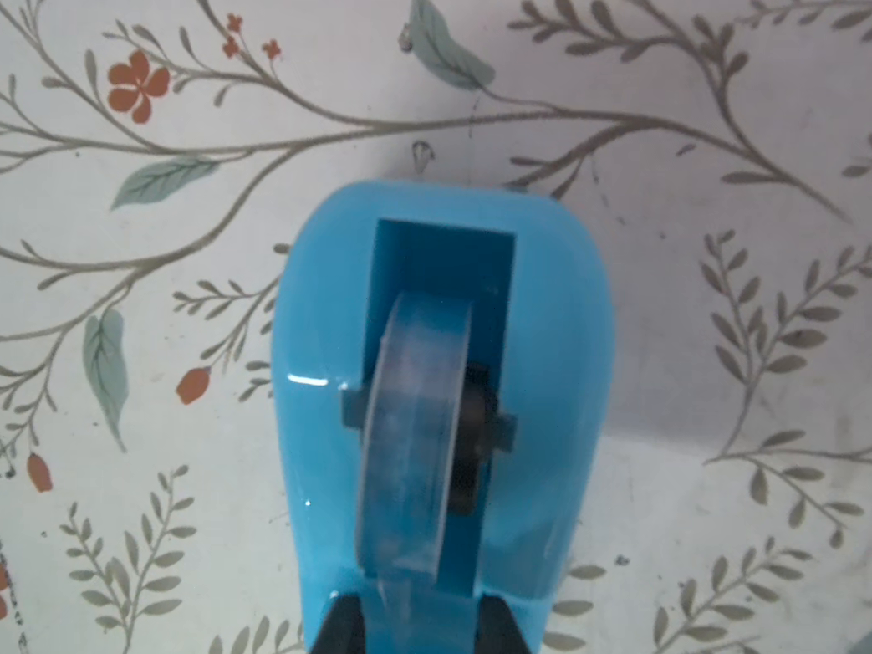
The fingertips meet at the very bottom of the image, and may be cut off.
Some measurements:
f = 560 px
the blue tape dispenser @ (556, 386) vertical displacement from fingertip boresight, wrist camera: Up 42 millimetres.
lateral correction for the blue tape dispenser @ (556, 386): Right.
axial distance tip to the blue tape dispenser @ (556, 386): 8 millimetres.
